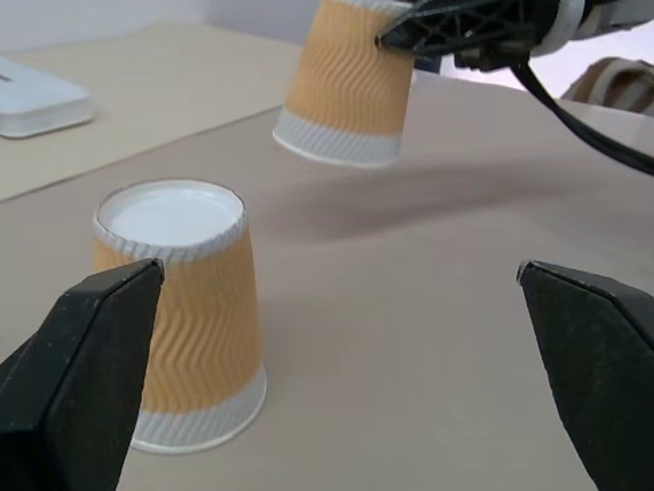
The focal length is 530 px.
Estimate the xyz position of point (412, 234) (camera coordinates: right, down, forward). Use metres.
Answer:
(0.055, -0.007, 0.348)

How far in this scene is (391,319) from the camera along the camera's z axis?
0.896 ft

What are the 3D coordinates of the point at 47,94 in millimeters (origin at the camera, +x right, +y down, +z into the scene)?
(-253, -138, 461)

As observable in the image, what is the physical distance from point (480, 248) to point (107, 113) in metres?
0.377

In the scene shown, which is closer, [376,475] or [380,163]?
[376,475]

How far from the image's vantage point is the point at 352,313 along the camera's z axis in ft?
0.899

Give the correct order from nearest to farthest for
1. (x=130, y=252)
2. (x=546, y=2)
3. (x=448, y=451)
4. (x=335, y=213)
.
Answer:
(x=130, y=252), (x=448, y=451), (x=546, y=2), (x=335, y=213)

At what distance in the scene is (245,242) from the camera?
19.4 centimetres

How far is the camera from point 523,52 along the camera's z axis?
301 mm

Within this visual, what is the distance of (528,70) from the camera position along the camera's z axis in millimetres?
327

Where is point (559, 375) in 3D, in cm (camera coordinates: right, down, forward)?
(3.8, 2.2, 9.0)

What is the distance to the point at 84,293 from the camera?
0.075m

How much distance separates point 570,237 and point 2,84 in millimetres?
498

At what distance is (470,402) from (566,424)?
14.7 centimetres

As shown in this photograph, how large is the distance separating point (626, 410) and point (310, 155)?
26.2 cm

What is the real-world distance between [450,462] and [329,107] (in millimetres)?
196

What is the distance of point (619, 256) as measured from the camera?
347 millimetres

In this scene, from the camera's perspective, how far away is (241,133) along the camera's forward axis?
1.601 ft

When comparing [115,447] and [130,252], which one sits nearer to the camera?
[115,447]

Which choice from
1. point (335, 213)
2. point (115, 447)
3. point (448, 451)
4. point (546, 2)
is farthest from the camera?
point (335, 213)

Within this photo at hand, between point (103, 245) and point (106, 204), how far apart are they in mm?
22

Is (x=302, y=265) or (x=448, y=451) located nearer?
(x=448, y=451)

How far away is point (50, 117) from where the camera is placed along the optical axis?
447 mm
